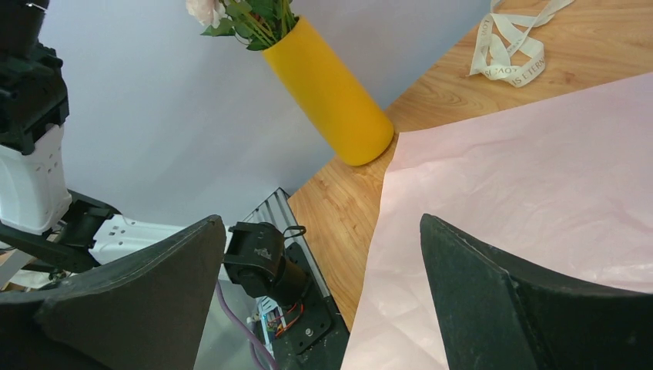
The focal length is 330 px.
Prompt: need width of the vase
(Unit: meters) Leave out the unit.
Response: 0.103

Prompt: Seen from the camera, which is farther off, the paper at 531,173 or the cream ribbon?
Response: cream ribbon

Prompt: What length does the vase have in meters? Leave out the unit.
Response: 0.260

